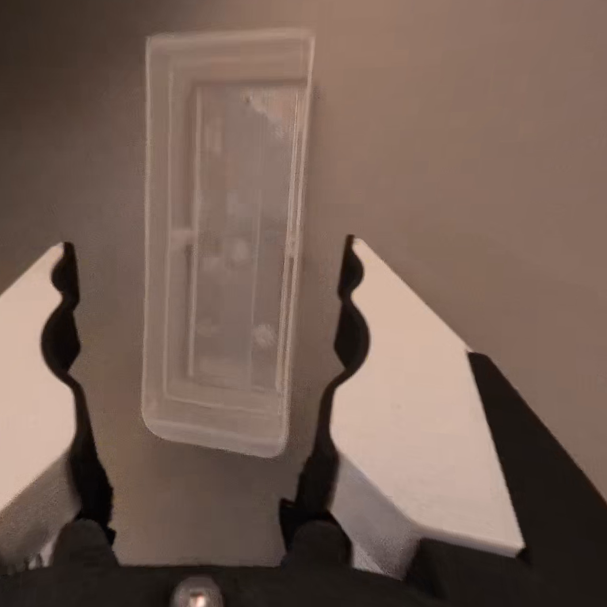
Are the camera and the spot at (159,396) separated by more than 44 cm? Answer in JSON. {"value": false}
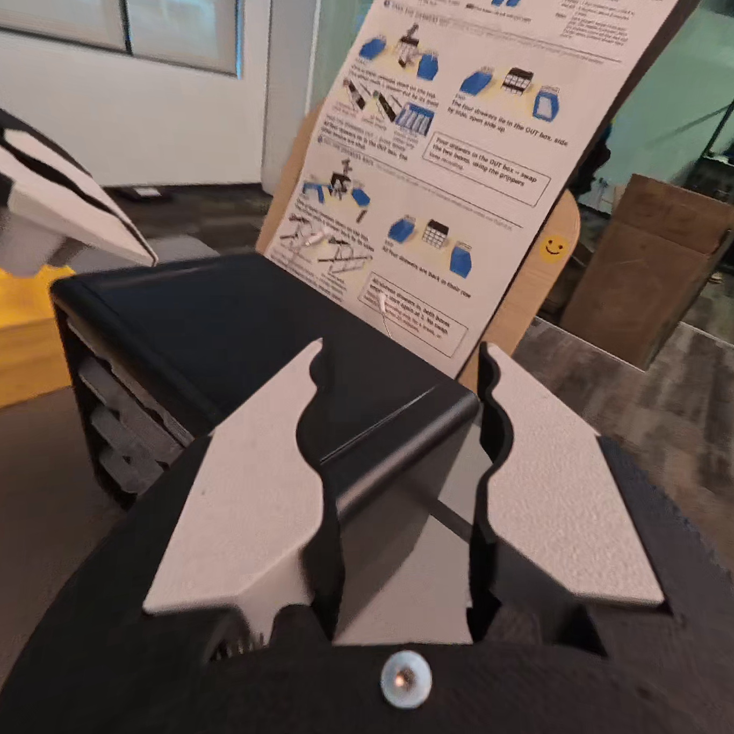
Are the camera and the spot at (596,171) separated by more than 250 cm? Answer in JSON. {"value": true}
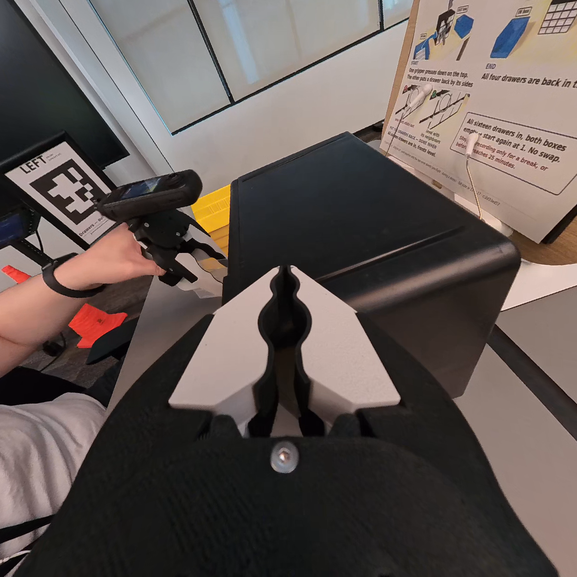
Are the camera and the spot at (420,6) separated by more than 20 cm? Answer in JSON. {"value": true}
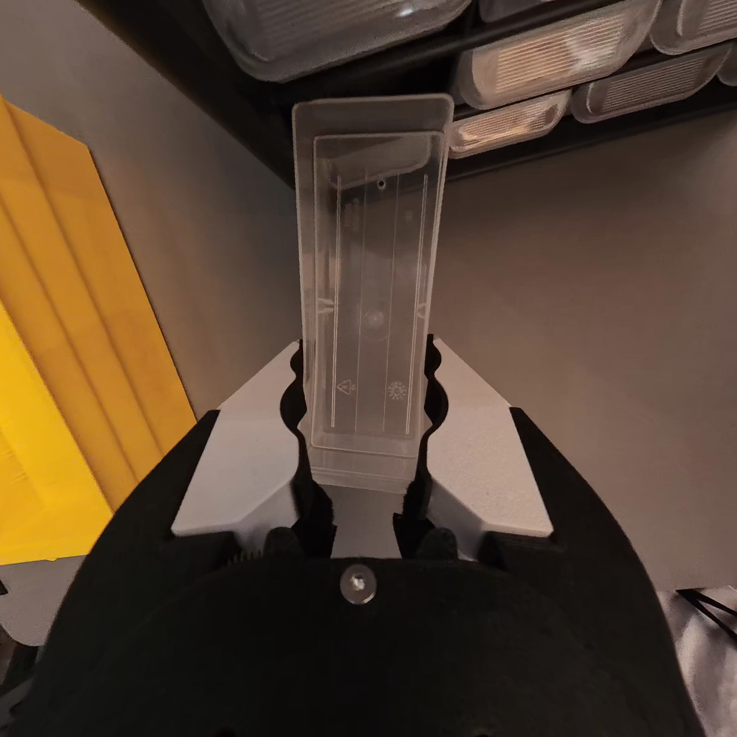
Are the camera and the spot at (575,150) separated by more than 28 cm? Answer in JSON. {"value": false}
